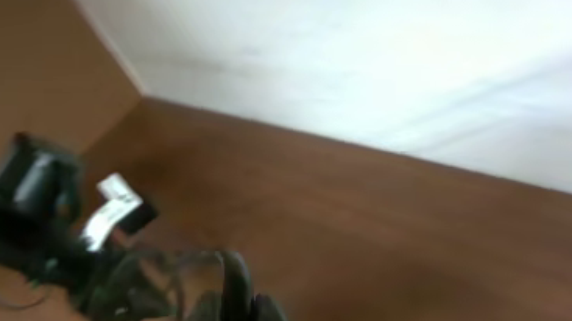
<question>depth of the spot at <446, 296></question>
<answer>23 inches</answer>
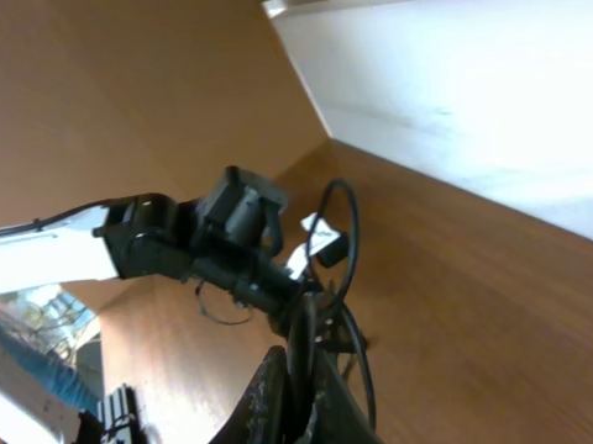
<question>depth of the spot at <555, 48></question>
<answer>17 inches</answer>
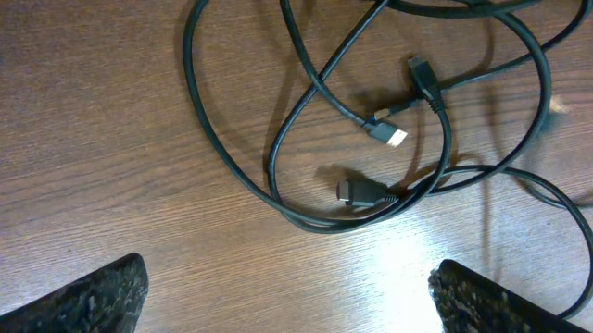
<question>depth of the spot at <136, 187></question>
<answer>8 inches</answer>
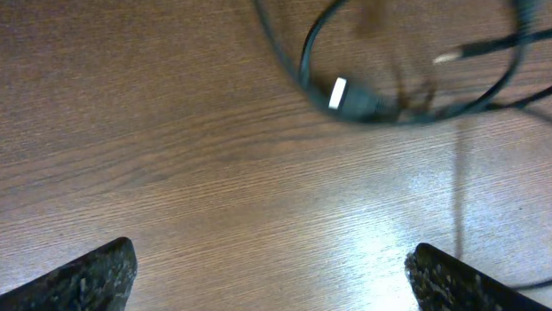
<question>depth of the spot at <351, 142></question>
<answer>9 inches</answer>
